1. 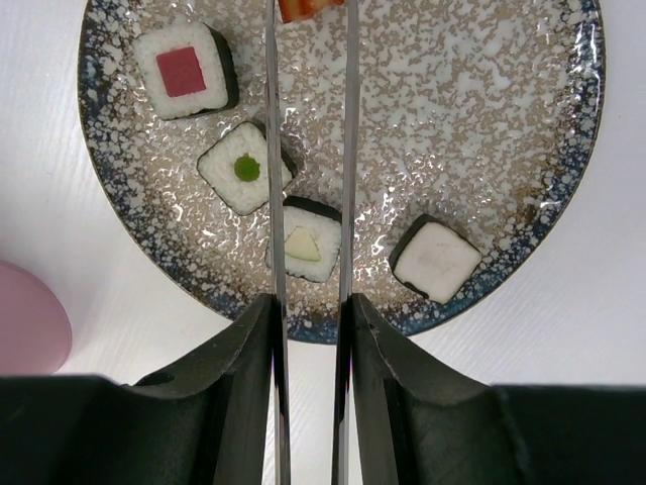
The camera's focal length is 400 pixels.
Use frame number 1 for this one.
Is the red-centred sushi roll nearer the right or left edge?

Left

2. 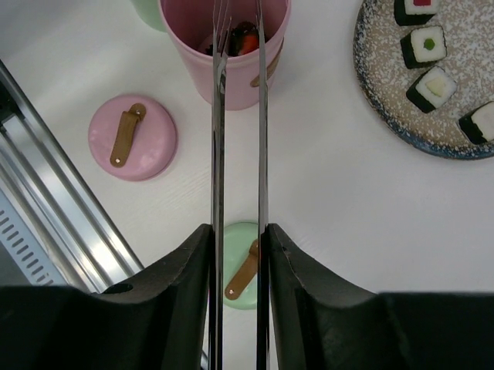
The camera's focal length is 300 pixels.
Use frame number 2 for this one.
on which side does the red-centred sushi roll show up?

Right

